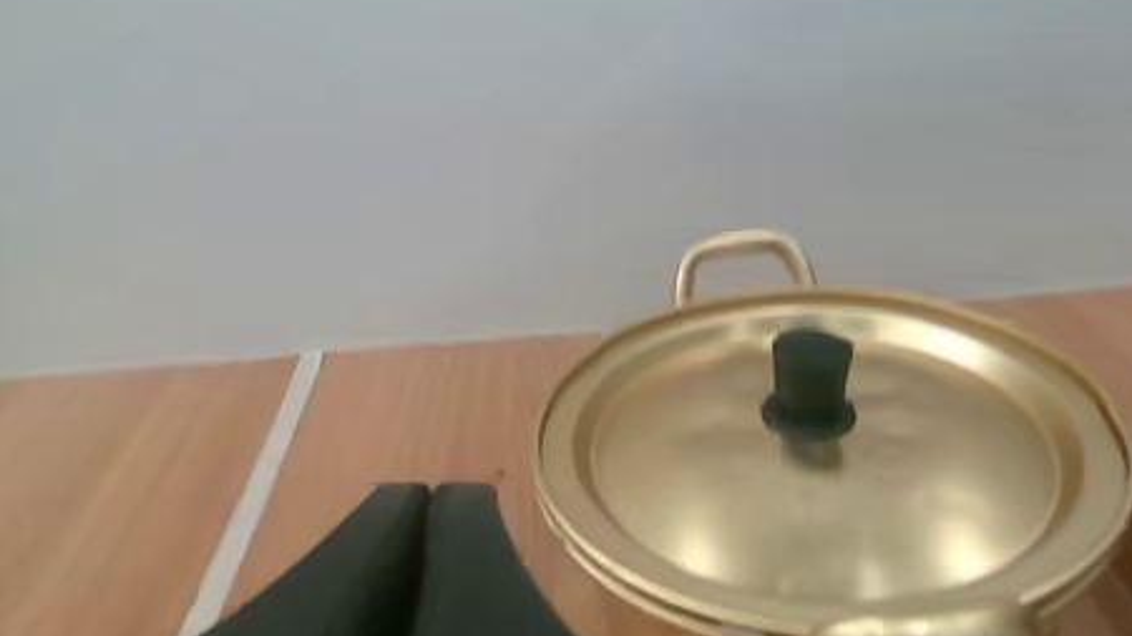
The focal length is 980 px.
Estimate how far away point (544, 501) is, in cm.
27.6
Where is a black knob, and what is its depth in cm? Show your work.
Pixel: (806, 380)
Edges: (808, 325), (808, 436)
Size in pixels = 436 - 325 = 111 px
Physical size ≈ 3.2 cm
Distance = focal length · physical size / size in pixels = 980 · 3.2 / 111 = 28.3 cm
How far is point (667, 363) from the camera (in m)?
0.34
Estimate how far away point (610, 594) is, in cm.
27.0
